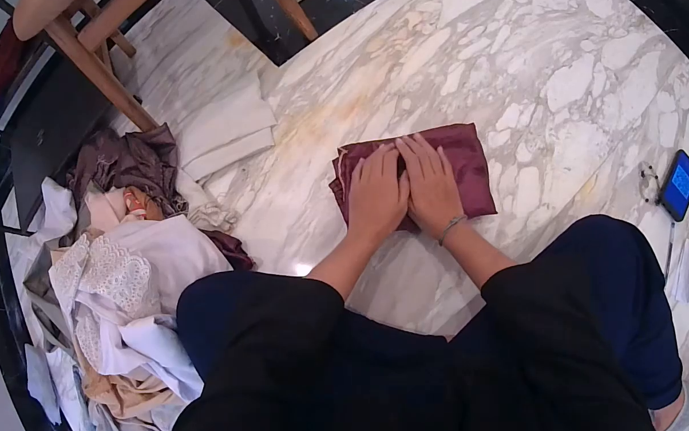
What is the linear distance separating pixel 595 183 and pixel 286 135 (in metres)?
0.608

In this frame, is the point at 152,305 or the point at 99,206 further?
the point at 99,206

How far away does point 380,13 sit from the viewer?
693 mm

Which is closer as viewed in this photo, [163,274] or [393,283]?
[163,274]

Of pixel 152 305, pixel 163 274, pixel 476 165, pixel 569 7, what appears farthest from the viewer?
pixel 569 7

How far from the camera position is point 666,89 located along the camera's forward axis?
533 mm

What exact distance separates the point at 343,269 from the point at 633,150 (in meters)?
0.635

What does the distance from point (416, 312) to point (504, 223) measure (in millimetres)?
216

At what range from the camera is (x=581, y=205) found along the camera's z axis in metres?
0.542

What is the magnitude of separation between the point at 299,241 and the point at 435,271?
0.796ft

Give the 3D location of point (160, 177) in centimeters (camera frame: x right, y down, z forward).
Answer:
(-35.9, -7.6, 61.7)

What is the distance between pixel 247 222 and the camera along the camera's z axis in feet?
2.125

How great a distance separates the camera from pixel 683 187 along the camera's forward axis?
1.563 ft

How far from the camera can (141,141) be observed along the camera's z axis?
632mm

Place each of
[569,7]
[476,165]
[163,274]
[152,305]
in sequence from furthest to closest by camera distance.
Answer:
[569,7] > [476,165] > [163,274] > [152,305]

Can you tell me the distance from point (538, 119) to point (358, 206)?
1.319ft

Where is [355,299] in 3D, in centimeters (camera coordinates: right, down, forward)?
(1.7, 14.2, 58.5)

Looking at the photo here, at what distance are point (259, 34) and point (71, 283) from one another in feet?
3.161

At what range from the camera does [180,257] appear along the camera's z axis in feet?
1.729

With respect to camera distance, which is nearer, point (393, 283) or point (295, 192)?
point (393, 283)

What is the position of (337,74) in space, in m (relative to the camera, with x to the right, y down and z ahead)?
(-0.018, -0.288, 0.679)

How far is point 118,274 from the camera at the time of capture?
432 millimetres

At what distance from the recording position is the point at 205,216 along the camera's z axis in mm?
631
